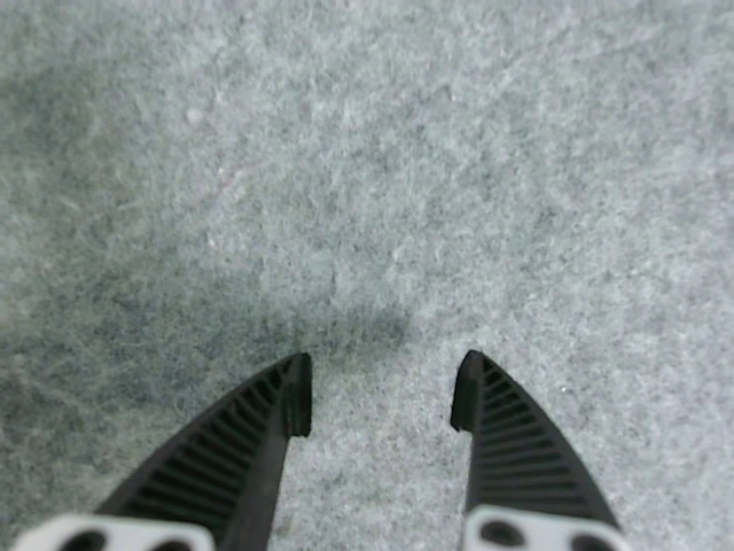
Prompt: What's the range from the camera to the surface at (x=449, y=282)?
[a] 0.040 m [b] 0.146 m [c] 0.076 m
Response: b

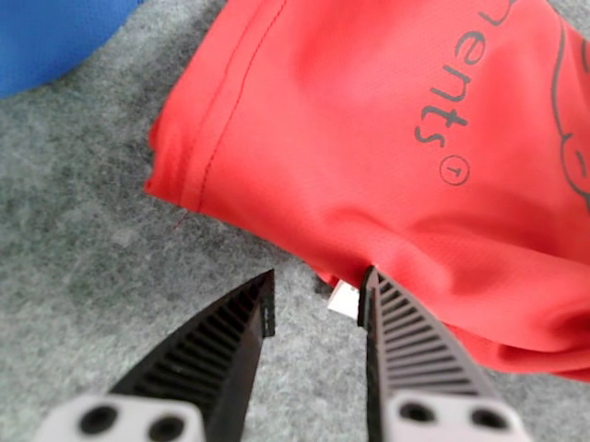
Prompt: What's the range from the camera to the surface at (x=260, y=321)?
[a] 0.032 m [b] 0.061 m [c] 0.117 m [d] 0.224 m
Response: c

